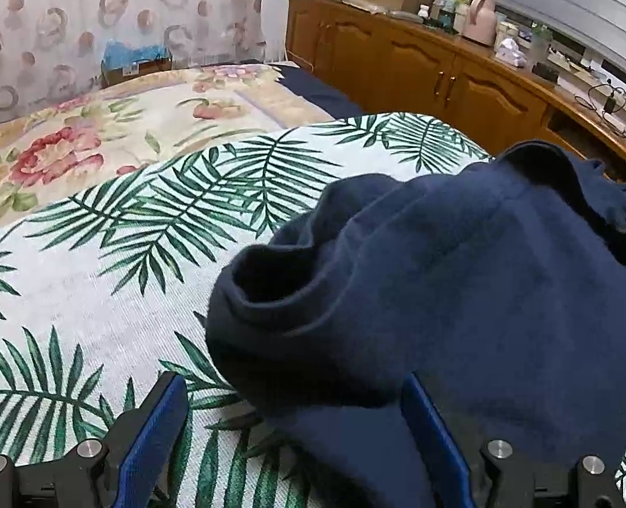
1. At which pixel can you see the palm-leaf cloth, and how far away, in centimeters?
(73, 305), 12.9 cm
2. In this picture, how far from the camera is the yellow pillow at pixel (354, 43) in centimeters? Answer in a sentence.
No yellow pillow in view, so I can't say.
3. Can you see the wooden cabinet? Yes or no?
Yes
